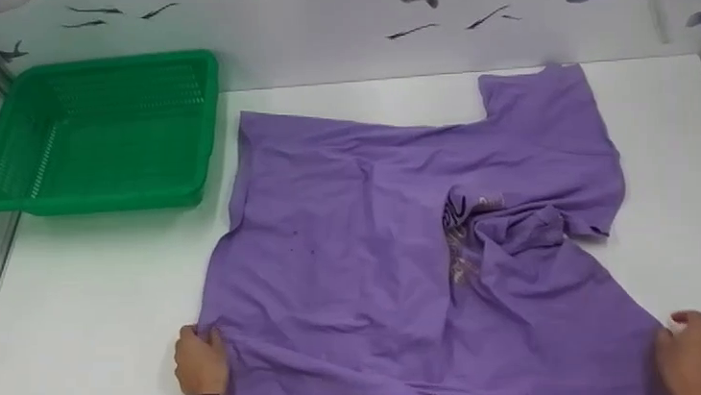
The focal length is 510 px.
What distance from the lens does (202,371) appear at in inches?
22.94

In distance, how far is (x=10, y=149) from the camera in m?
0.767

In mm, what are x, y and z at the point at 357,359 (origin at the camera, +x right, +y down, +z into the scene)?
(8, 204, 667)

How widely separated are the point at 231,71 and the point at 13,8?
0.336 metres

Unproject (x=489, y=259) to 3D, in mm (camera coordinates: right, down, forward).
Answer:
(177, 78, 678)

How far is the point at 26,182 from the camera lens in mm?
792

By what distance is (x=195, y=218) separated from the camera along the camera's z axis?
776mm

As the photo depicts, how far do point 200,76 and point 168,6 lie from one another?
0.400 ft

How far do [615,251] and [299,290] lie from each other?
1.424 ft

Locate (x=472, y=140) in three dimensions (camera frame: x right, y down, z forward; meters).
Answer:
(0.188, -0.090, 0.803)

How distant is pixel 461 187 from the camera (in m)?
0.710

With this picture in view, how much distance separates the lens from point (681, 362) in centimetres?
56.1

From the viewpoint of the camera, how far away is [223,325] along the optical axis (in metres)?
0.684

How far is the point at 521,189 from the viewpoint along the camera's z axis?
28.54 inches

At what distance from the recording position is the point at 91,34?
0.769 metres

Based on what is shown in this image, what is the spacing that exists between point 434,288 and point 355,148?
10.12 inches
